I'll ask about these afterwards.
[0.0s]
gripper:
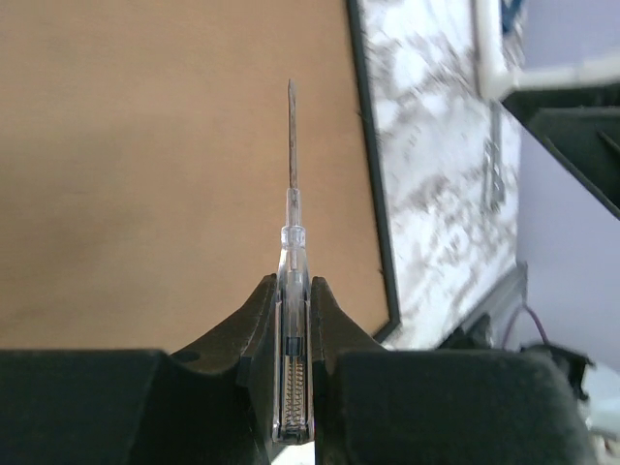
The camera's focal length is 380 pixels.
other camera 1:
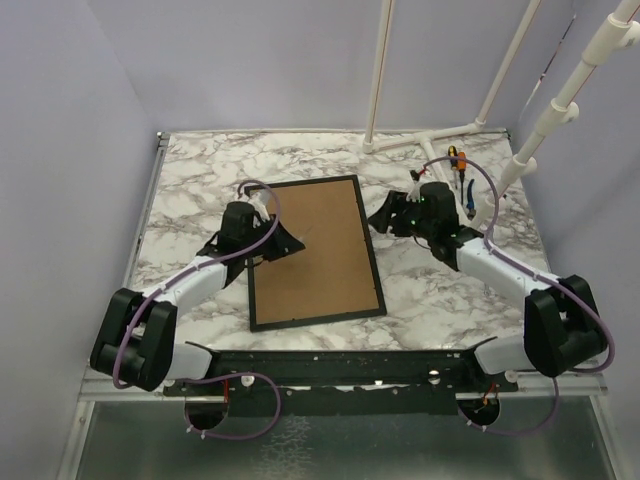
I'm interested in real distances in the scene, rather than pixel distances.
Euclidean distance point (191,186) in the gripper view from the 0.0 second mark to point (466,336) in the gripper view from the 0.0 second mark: 489mm.
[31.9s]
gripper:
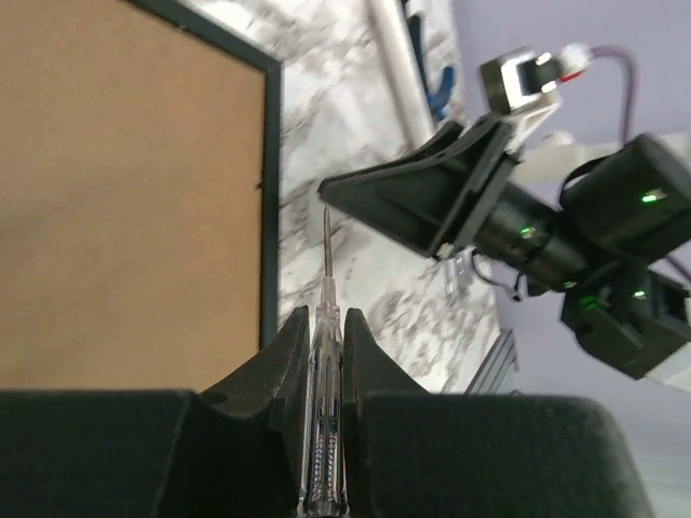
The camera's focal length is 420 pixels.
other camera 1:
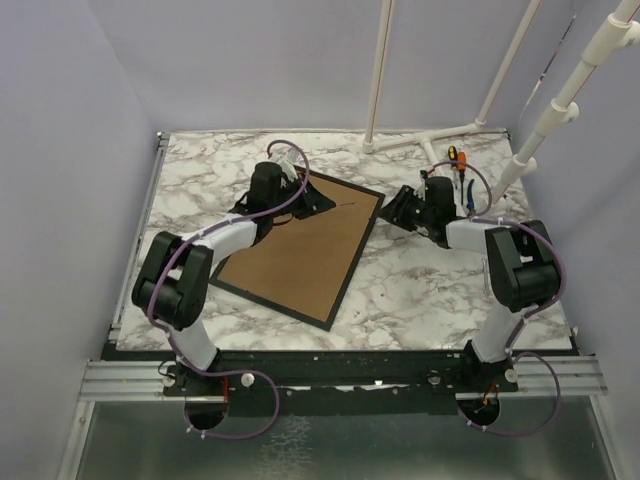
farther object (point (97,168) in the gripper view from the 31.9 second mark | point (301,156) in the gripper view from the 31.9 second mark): Point (301,156) in the gripper view from the 31.9 second mark.
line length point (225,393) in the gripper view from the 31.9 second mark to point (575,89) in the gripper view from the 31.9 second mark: 679mm.
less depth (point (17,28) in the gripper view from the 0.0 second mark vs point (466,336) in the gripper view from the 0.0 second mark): Point (17,28) in the gripper view from the 0.0 second mark.
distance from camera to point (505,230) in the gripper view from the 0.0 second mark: 655mm.
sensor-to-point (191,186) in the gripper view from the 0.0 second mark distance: 203mm.
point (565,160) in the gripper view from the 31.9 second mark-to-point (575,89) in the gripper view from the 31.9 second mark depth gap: 186mm.
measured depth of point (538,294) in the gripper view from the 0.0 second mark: 754mm.
